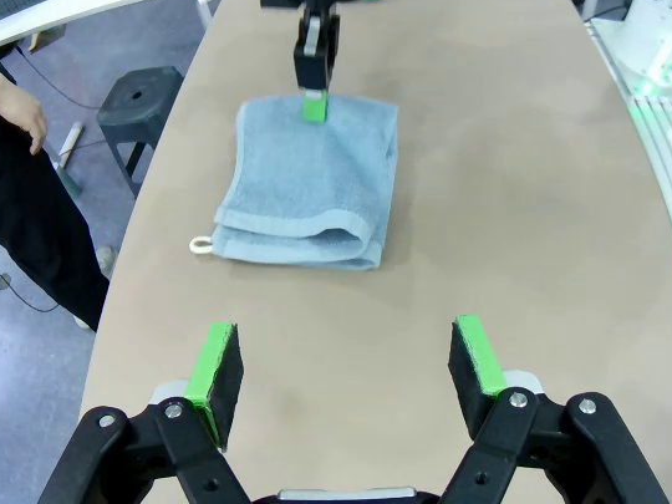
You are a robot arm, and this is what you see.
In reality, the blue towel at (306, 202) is 15.7cm wide.
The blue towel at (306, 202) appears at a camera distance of 41.6cm.
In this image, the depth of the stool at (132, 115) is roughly 128.2cm.
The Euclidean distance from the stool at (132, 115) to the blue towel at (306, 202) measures 110.9cm.
